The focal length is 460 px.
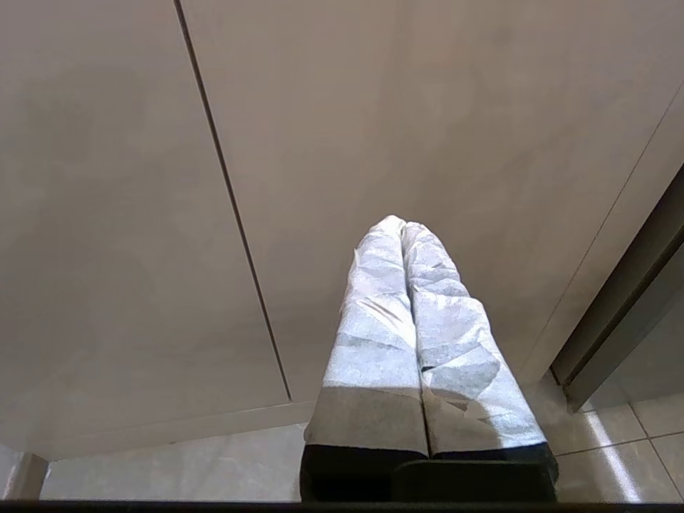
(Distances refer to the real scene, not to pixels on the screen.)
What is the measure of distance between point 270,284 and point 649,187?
0.500 meters

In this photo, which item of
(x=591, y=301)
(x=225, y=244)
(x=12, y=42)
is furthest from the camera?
(x=591, y=301)

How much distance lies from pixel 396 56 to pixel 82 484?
0.983 metres

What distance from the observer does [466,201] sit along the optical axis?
0.541 m

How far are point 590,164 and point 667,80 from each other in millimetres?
109

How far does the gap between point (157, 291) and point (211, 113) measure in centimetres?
26.4

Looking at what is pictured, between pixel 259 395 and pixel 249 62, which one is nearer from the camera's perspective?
pixel 249 62

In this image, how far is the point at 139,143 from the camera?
41.9cm

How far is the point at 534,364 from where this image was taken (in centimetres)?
93.4

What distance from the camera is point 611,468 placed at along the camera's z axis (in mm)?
899

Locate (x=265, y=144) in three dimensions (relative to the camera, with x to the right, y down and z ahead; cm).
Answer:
(-7.2, -10.6, 44.2)

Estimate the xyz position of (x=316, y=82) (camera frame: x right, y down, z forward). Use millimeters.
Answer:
(-21, -150, 401)

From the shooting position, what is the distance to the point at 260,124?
425 millimetres

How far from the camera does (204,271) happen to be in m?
0.566

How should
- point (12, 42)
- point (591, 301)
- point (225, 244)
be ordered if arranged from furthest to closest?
1. point (591, 301)
2. point (225, 244)
3. point (12, 42)

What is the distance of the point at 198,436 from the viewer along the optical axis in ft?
3.117

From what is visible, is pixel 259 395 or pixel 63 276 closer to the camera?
pixel 63 276

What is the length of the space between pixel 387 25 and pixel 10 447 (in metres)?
0.967

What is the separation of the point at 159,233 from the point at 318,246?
0.583 ft

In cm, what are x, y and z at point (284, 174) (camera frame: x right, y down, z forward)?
(-5.8, -8.3, 47.4)

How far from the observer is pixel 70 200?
45.5 centimetres

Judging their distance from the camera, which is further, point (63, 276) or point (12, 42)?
point (63, 276)

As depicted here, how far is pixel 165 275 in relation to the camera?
55.9 centimetres
